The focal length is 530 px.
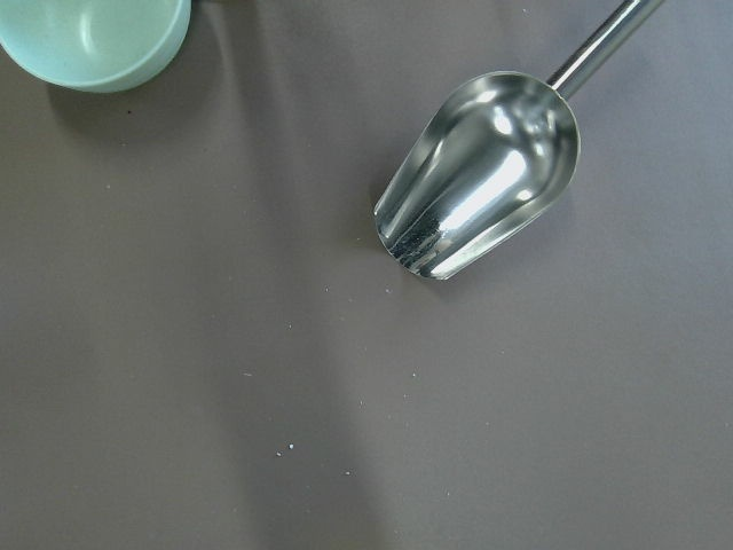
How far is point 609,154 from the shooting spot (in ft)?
1.232

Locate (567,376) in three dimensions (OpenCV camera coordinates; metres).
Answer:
(0.140, 0.073, 0.373)

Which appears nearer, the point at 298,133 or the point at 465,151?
the point at 465,151

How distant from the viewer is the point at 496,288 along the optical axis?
37.8 cm

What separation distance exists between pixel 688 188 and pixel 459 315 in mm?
183

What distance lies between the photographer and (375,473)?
0.379 m

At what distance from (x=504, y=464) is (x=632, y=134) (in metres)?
0.250

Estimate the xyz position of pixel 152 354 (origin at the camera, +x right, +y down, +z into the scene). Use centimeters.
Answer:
(-15.9, 6.0, 39.1)

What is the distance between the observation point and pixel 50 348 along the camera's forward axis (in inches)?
15.59

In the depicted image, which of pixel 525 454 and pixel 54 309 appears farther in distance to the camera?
pixel 54 309

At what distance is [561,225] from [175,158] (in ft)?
0.938

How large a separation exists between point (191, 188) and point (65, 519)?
0.863 ft

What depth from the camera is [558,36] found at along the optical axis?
1.248 feet

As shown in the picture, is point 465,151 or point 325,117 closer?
point 465,151

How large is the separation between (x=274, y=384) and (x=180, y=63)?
249 mm

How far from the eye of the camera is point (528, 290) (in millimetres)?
376

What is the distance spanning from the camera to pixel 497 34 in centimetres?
38.3

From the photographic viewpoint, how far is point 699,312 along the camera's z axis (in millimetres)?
369

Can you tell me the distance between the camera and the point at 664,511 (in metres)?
0.366

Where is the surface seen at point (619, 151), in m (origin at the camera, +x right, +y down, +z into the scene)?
(0.178, -0.086, 0.375)

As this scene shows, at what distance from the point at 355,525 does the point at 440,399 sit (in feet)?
0.357
